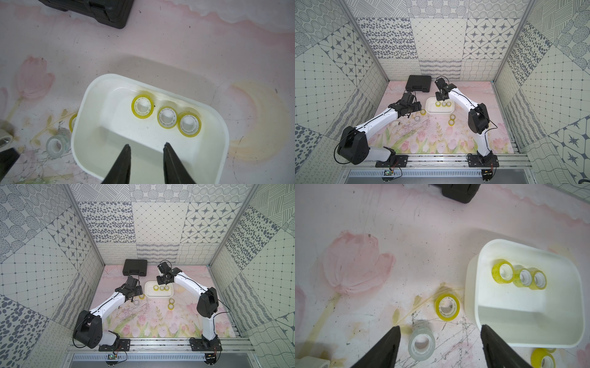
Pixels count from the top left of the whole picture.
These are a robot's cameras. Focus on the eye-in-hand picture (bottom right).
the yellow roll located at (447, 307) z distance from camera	8.4 inches.
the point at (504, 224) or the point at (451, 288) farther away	The point at (504, 224).
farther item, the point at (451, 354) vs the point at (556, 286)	The point at (556, 286).
